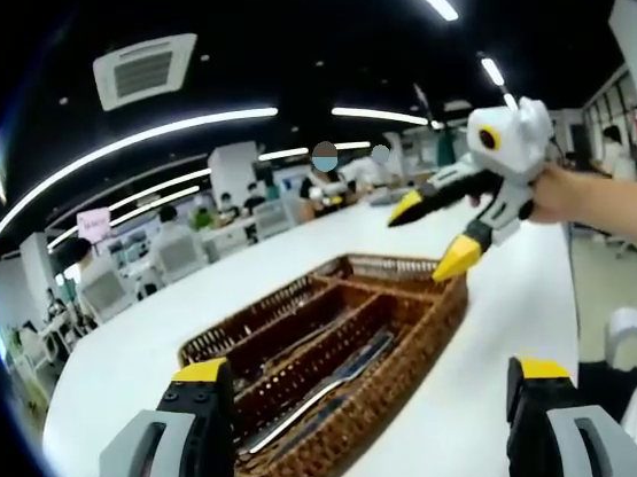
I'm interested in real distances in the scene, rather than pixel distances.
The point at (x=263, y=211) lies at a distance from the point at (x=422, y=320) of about 263.4 cm.
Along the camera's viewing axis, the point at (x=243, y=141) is 392.3 cm out.
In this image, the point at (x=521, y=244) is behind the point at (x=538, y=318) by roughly 18.4 cm.
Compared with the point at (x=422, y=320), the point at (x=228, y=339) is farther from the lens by 12.0 cm.
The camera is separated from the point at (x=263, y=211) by 270.3 cm.
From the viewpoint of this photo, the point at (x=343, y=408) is 13.4 cm away.
